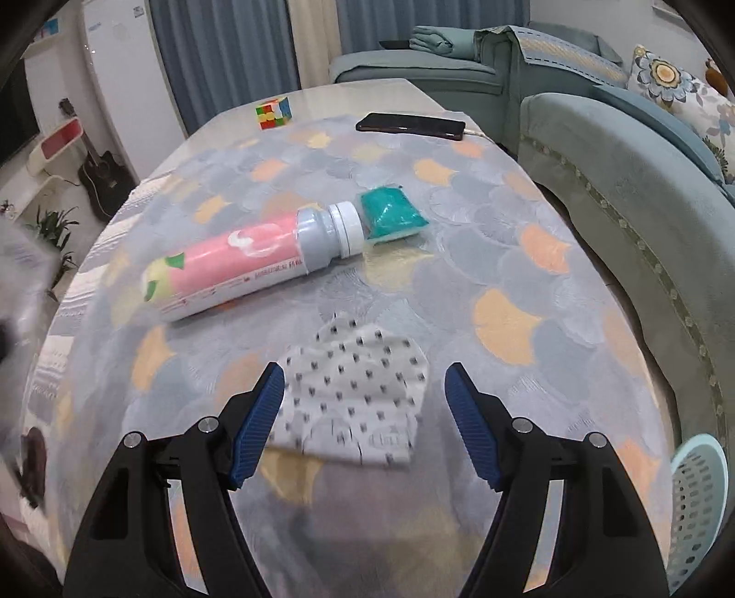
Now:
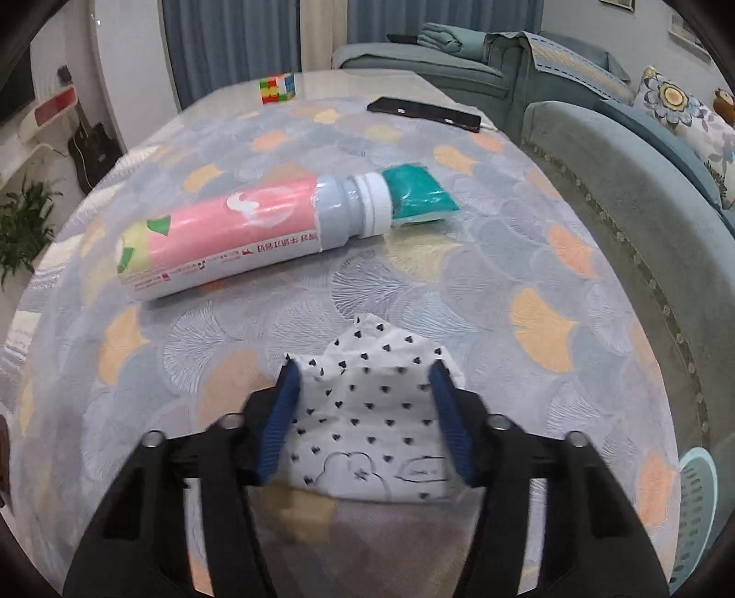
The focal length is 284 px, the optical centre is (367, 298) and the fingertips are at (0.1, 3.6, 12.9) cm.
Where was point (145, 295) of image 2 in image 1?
[169, 317]
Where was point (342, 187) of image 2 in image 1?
[319, 219]
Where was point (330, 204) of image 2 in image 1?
[310, 235]
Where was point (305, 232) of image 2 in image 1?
[292, 259]
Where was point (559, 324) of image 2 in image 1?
[522, 320]
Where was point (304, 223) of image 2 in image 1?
[290, 252]
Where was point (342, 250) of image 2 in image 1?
[327, 269]
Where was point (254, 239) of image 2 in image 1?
[251, 268]
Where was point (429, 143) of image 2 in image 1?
[410, 159]
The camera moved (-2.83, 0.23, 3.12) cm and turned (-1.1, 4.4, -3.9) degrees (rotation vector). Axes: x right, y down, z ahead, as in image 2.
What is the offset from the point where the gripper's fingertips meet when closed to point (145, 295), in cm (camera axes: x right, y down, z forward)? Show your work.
Same point in image 1: (169, 317)
Lens distortion: too large to triangulate
Depth ~ 13.6 cm
Right of the camera ~ -13.8 cm
Down from the camera ~ -0.2 cm
From the fingertips = (right, down, depth) - fingertips = (-13.8, -0.2, 13.6) - (0.1, 3.6, 12.9) = (-13.9, -3.8, 0.7) cm
Between the fingers? no
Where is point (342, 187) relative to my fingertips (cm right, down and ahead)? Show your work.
Same point in image 1: (319, 219)
Lens distortion: small
Corrected for the turn = (319, 219) rotated by (1.1, -4.4, 3.9) degrees = (302, 208)
Shift in x = 302 - 342 = -40 px
Pixels from centre = 302 - 367 = -65 px
Depth = (focal length * move right - pixels from centre * move ahead) / shift = (284 * (-2.83) - (-65) * 3.12) / (-40) = (-803.72 - (-202.8)) / (-40) = -600.92 / (-40) = 15.0 cm
Right of the camera ~ -1.4 cm
Down from the camera ~ -6.2 cm
From the fingertips = (right, down, depth) - fingertips = (-1.4, -6.2, 15.0) - (0.1, 3.6, 12.9) = (-1.5, -9.8, 2.1) cm
Between the fingers? no
